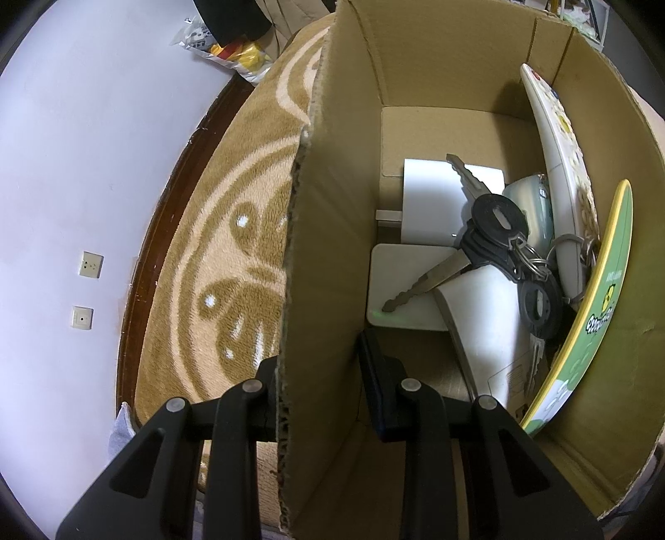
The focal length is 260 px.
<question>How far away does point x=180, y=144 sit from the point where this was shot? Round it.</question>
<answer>0.80 metres</answer>
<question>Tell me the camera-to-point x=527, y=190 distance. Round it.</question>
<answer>0.10 metres</answer>
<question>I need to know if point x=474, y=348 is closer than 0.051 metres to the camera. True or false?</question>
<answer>False</answer>
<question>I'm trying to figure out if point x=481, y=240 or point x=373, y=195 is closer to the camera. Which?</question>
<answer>Point x=481, y=240</answer>
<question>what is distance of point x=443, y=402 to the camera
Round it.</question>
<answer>0.07 metres</answer>
